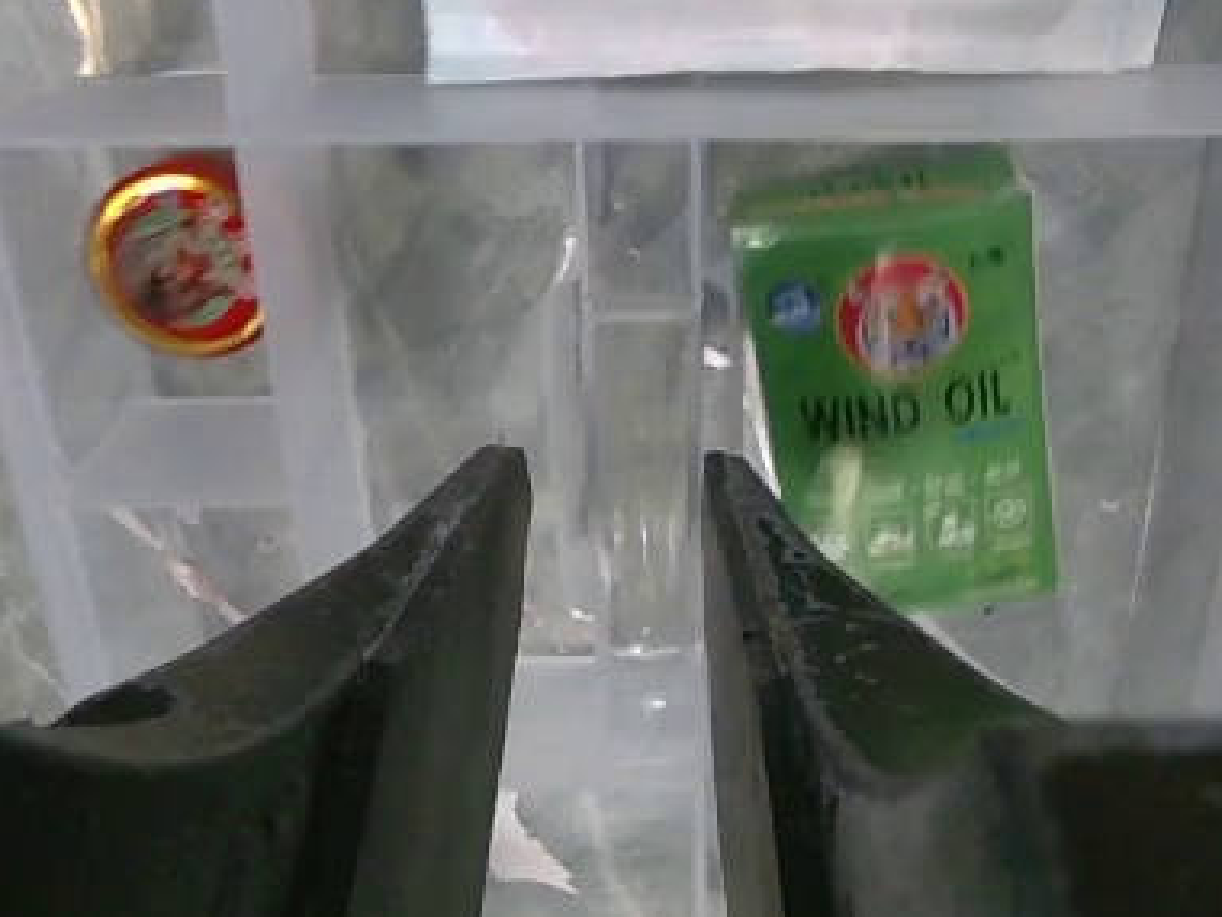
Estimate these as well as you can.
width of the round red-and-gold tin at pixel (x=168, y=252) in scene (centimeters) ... 2.1
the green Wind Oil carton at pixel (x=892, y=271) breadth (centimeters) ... 3.3
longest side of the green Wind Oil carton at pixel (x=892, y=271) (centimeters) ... 5.6
